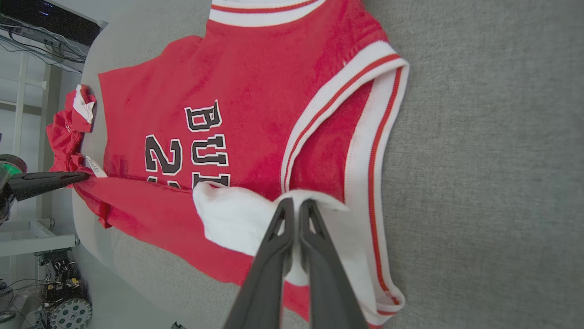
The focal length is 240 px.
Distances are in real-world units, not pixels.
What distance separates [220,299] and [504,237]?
22.9cm

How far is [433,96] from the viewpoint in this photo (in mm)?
146

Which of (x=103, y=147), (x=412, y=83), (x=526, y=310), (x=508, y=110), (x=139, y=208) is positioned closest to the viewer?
(x=526, y=310)

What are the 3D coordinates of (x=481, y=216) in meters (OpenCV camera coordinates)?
(0.102, 0.028, 0.121)

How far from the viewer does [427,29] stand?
158 millimetres

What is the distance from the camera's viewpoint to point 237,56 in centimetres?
21.8

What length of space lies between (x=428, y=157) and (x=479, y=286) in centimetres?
7.5

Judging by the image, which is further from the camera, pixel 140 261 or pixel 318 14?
pixel 140 261

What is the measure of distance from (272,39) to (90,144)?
411 mm

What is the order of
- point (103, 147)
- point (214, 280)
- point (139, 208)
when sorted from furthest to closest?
point (103, 147), point (139, 208), point (214, 280)

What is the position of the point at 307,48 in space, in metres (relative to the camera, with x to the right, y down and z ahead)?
(0.012, -0.086, 0.182)

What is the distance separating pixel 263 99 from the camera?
0.201 metres

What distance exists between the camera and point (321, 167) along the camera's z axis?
168mm

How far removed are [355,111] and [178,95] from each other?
201mm

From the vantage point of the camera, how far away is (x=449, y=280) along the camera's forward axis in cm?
12.3

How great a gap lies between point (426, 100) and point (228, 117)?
160 millimetres

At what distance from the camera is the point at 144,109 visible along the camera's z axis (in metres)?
0.308

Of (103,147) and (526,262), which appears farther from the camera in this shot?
(103,147)

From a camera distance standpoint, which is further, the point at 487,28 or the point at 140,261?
the point at 140,261

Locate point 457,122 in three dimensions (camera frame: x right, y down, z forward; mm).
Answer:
(96, -25, 136)

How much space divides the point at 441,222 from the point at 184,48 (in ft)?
0.968

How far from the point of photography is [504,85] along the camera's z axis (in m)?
0.128

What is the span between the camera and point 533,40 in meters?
0.125
